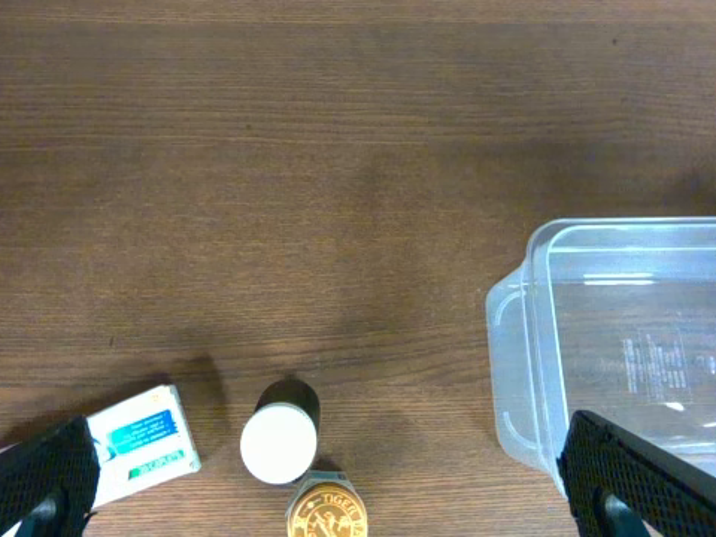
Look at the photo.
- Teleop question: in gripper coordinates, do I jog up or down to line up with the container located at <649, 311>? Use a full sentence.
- To aim directly at the container located at <649, 311>, the end effector must shift, in its own frame, down.
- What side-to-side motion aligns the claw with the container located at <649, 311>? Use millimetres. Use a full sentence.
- Relative to the jaws, the side-to-side position of the container located at <649, 311> is 214 mm to the right.
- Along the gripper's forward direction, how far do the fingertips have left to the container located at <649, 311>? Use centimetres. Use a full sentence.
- The approach-axis offset between the TCP and the container located at <649, 311> is 20.9 cm.
